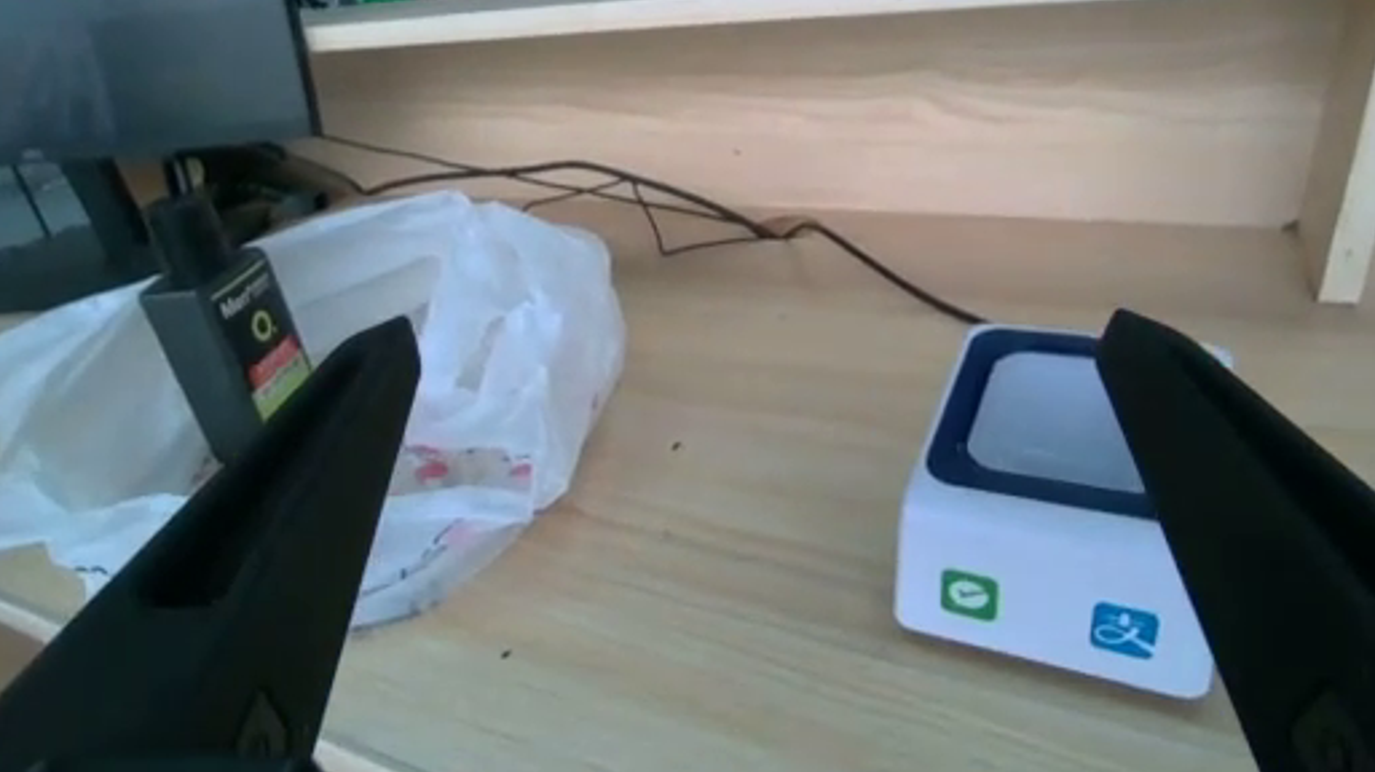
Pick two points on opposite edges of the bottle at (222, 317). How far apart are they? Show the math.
Actual size ≈ 6.6 cm
Opposite edges: (161, 348), (279, 290)
Size in pixels = √((279 - 161)² + (348 - 290)²) = 131 px
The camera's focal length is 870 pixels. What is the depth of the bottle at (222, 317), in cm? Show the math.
Depth = focal length · actual size / size in pixels = 870 · 6.6 / 131 = 43.8 cm
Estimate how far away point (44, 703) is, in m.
0.065
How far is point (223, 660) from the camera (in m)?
0.071
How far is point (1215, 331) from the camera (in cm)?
45.2
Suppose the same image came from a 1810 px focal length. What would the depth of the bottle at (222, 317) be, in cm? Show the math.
Depth = focal length · actual size / size in pixels = 1810 · 6.6 / 131 = 91.2 cm
